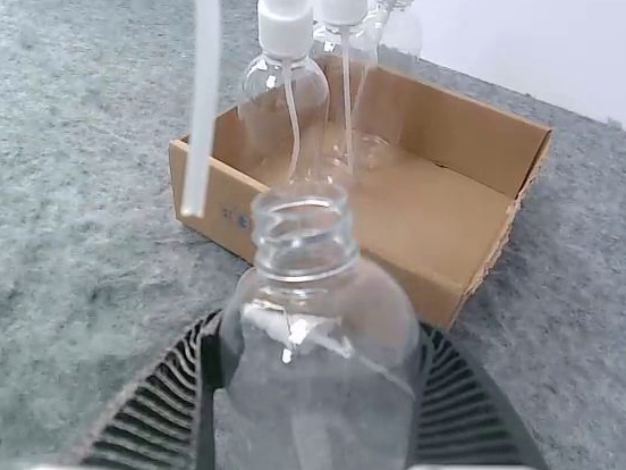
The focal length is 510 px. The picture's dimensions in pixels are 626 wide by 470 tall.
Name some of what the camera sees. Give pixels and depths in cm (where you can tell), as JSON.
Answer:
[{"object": "clear bottle", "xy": [314, 345]}, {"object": "cardboard box", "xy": [462, 209], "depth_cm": 31.5}]

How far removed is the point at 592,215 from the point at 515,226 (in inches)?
2.30

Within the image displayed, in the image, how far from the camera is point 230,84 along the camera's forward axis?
395mm

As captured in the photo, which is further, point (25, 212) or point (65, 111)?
point (65, 111)

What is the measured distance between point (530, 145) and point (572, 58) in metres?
0.149

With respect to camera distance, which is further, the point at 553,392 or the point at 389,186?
the point at 389,186

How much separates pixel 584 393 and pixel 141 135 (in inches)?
11.65

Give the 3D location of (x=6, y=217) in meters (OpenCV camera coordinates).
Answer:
(-0.165, -0.010, 0.281)

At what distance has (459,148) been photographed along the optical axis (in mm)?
325

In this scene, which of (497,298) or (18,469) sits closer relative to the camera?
(18,469)

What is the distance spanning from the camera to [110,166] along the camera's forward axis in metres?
0.317

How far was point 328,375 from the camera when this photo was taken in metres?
0.107

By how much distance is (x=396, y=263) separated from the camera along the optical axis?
209 millimetres

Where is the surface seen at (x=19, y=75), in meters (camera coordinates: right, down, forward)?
(-0.215, -0.117, 0.379)

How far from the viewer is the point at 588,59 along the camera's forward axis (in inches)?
15.24

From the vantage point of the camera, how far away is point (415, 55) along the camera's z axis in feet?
1.001

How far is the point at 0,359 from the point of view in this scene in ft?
0.733
